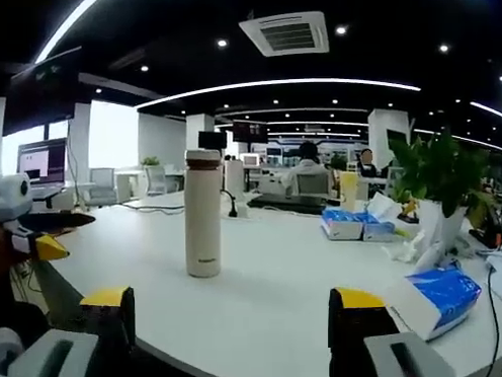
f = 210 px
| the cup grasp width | 0.061 m |
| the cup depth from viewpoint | 0.359 m |
